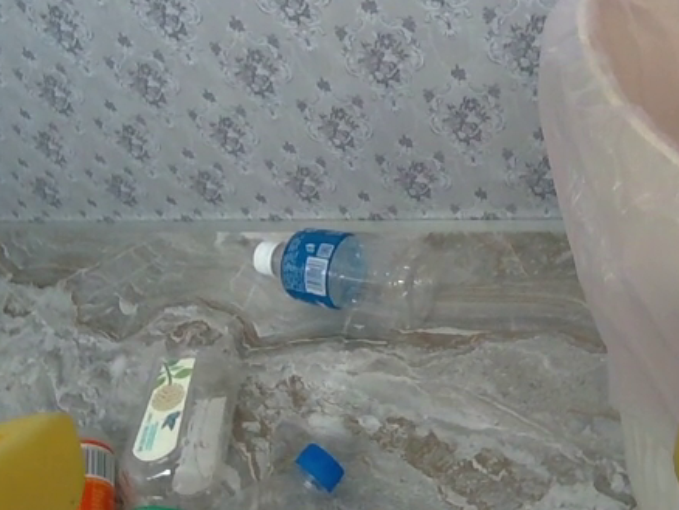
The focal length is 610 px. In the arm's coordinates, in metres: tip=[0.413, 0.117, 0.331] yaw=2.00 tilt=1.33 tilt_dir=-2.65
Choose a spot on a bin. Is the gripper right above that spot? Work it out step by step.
Bin: at (650, 303)
Where the gripper would land: below the image
Gap right in the image: about 0.060 m
Gap up in the image: about 0.051 m
Image right, in the arm's axes = (cos(yaw), sin(yaw)) = (cos(2.00), sin(2.00)) = (-0.416, 0.909)
Image up, in the arm's axes = (-sin(yaw), cos(yaw)) = (-0.909, -0.416)
Move = gap right * image right + gap up * image up = 0.060 * (-0.416, 0.909) + 0.051 * (-0.909, -0.416) = (-0.071, 0.033) m
Target = tip + move = (0.413, 0.117) + (-0.071, 0.033) = (0.342, 0.150) m
Distance to move = sqrt((-0.071)^2 + 0.033^2) = 0.078 m
Lined up (within 0.02 m)? 0.078 >= 0.02, so no
